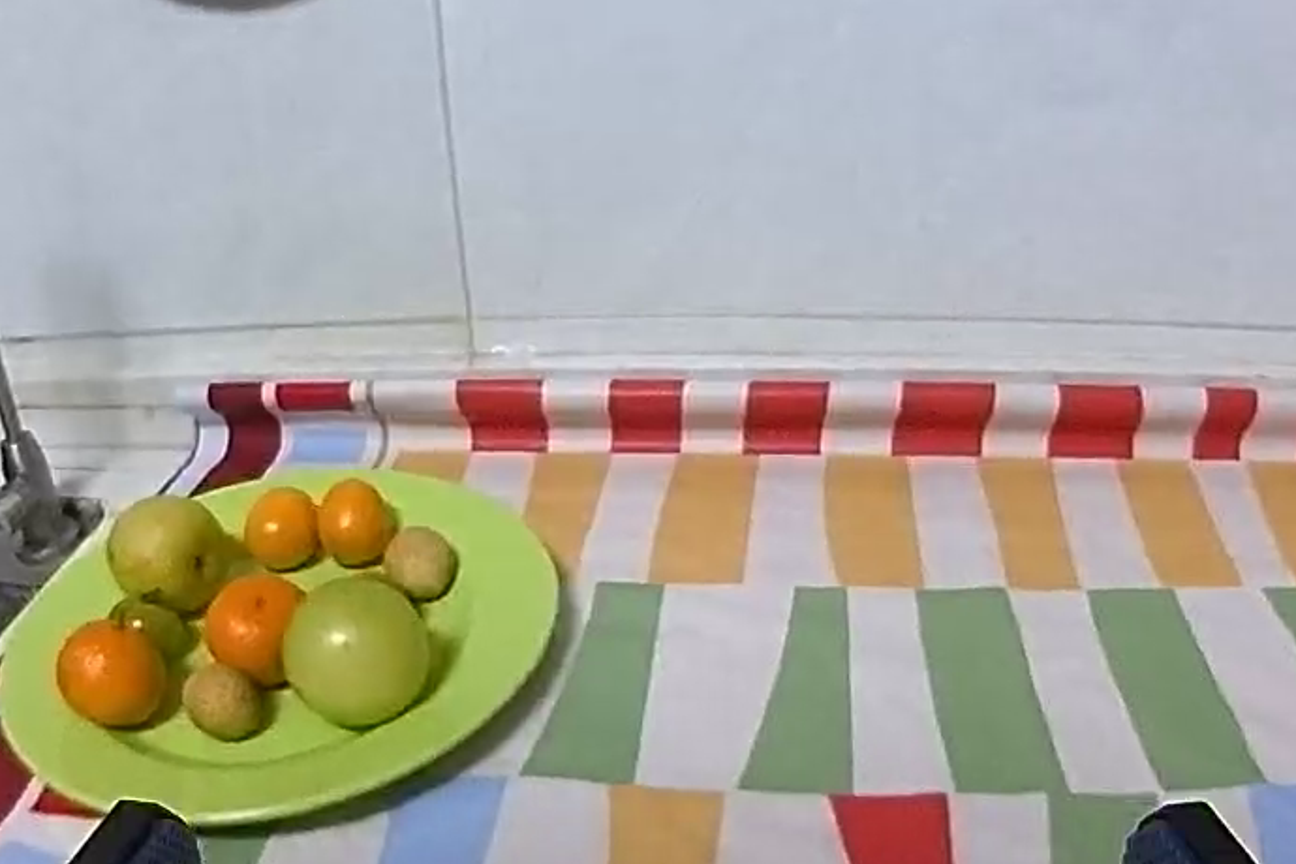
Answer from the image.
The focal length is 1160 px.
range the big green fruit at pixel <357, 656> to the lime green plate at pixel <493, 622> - 0.07 m
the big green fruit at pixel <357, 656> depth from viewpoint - 0.36 m
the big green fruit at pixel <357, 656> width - 0.05 m
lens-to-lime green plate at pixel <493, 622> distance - 0.42 m
